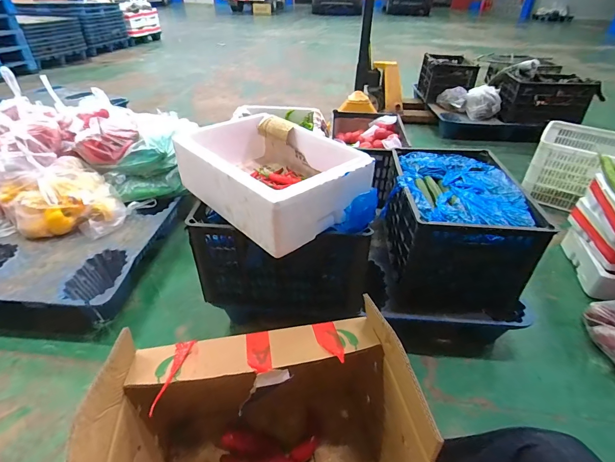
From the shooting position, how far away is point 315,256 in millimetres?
862

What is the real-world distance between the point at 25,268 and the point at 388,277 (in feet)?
3.890

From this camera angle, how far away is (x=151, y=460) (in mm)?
705

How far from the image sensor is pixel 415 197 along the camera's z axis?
951mm

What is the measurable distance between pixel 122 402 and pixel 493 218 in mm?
949

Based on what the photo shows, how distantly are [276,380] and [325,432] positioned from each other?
32.9cm

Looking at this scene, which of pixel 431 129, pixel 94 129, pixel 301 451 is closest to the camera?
pixel 301 451

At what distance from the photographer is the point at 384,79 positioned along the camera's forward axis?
260.4 centimetres

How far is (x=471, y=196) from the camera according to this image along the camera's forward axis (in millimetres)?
963

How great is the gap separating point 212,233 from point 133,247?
1.648 feet

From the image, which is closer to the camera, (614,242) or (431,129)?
(614,242)

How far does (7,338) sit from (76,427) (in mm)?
836

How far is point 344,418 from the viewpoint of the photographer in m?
0.867

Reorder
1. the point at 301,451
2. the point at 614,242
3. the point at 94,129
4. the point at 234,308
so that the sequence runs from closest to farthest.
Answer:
the point at 301,451 < the point at 234,308 < the point at 614,242 < the point at 94,129

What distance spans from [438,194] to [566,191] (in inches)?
45.89

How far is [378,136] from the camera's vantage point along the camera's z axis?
57.94 inches

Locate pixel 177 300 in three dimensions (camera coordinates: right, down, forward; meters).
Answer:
(-0.470, 0.249, 1.206)

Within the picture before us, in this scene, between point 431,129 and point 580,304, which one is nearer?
point 580,304

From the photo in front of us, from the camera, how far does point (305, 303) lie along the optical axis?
1.012 metres

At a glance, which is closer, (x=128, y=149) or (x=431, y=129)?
(x=128, y=149)

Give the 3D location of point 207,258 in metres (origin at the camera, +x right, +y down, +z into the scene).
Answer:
(-0.267, 0.074, 0.889)

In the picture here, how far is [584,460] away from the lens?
1.335 feet

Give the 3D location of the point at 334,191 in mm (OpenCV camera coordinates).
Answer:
(61, -89, 750)
